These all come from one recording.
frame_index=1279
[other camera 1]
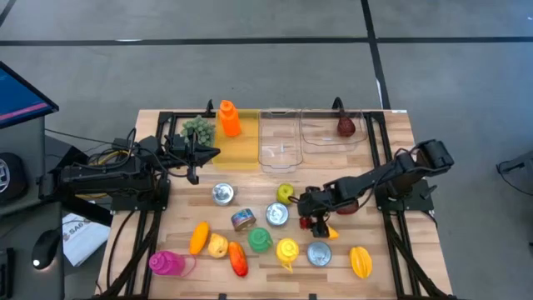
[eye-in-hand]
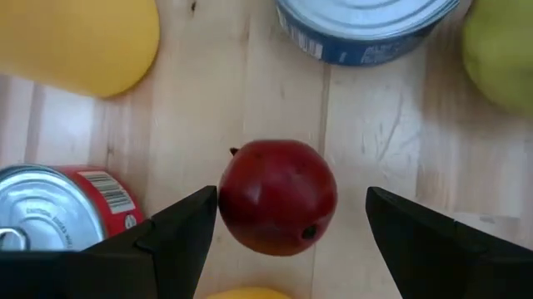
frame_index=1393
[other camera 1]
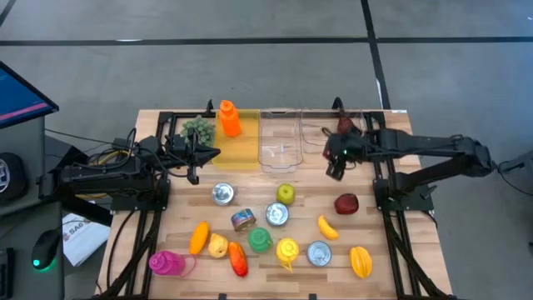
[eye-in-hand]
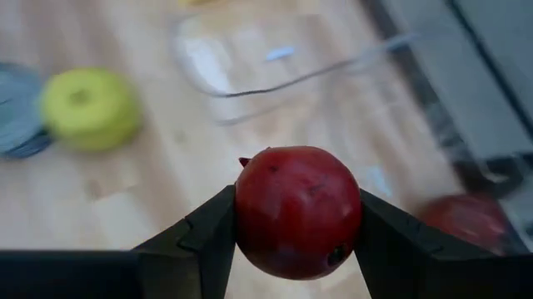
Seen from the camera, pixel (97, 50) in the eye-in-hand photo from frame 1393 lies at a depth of 30 centimetres.
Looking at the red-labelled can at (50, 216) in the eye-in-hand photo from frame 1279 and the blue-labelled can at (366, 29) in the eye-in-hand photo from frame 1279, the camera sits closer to the blue-labelled can.
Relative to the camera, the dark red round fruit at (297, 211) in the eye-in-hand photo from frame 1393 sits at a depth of 8 centimetres.
